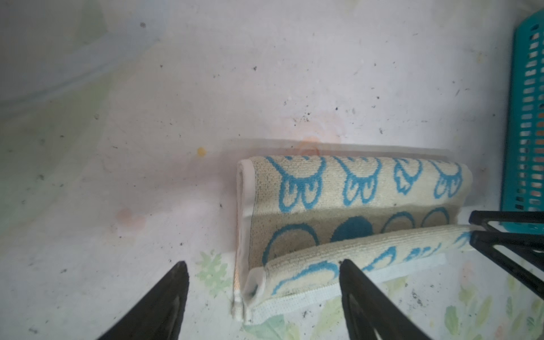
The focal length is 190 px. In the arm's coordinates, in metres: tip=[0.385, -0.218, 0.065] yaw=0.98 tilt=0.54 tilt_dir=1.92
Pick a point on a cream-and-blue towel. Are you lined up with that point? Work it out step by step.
Cream-and-blue towel: at (312, 201)
Spot straight below the gripper: (243, 239)
Error right in the picture ≈ 0.053 m
Error up in the picture ≈ 0.022 m
Picture right, in the arm's axes = (cos(yaw), sin(yaw)) = (cos(0.98), sin(0.98)) = (0.557, 0.830)
Picture up, in the arm's axes = (-sin(yaw), cos(yaw)) = (-0.830, 0.557)
Move = error right · picture right + error up · picture up = 0.053 · (0.557, 0.830) + 0.022 · (-0.830, 0.557) = (0.011, 0.056) m
Goal = tip + move = (0.385, -0.218) + (0.011, 0.056) = (0.396, -0.162) m
Length of the move = √(0.011² + 0.056²) = 0.057 m
Lined up (within 0.02 m)? 0.057 ≥ 0.02, so no
